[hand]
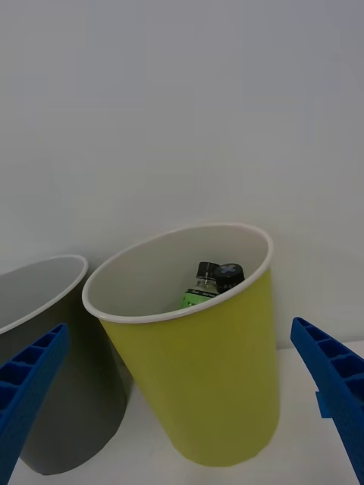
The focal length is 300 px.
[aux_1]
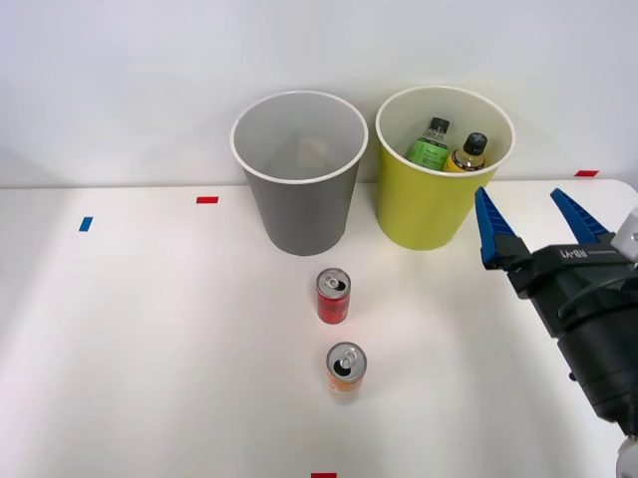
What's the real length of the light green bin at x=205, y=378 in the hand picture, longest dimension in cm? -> 28.0 cm
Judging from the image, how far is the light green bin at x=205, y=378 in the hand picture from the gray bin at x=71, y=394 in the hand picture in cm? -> 18.2 cm
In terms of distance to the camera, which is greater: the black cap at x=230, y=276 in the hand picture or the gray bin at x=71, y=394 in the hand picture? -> the gray bin
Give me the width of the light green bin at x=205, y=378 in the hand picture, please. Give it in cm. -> 16.2 cm
